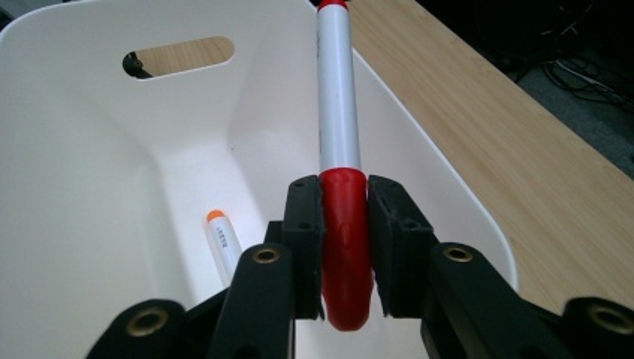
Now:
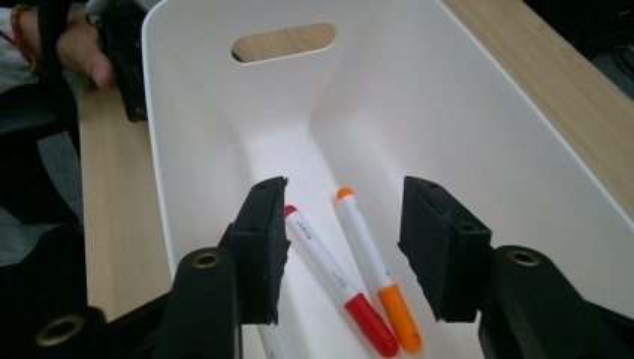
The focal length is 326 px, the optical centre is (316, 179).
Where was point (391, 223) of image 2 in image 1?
hidden
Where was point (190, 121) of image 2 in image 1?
[82, 139]
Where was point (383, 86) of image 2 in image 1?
[290, 96]
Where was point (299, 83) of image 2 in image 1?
[207, 98]
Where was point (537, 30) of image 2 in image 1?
[450, 43]
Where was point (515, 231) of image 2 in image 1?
hidden
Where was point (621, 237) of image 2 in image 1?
[466, 208]
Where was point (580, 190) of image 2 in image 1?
[434, 169]
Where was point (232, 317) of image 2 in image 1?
on the gripper
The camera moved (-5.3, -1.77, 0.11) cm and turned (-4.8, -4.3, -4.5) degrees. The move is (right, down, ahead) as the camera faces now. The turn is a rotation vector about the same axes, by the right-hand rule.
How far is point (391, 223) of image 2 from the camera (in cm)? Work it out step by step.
Same point in image 1: hidden, so can't triangulate
Estimated depth: about 28.2 cm
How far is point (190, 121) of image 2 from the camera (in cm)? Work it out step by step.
Same point in image 1: (82, 139)
Lens distortion: small
Corrected for the turn = (82, 139) rotated by (4.8, 4.3, 4.5) degrees = (119, 97)
Disparity in x = 119 - 190 = -71 px
Pixels from centre = 119 - 316 = -197 px
Depth = (focal length * move right - pixels from centre * move ahead) / disparity = (326 * (-5.3) - (-197) * 0.11) / (-71) = (-1727.8 - (-21.67)) / (-71) = -1706.13 / (-71) = 24.0 cm
